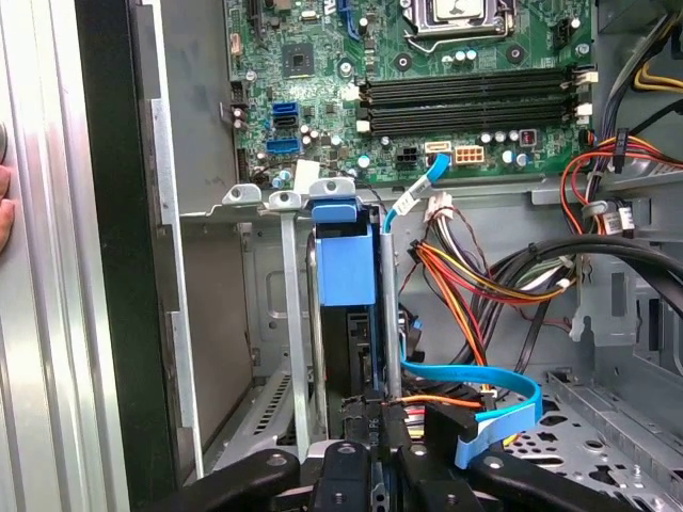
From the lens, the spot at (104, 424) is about 34.7 cm away.
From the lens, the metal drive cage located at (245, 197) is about 16.2 cm away.
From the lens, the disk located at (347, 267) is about 16.2 cm away.
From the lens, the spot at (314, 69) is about 29.6 cm away.
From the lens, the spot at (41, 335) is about 34.3 cm away.
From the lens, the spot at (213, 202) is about 25.9 cm away.
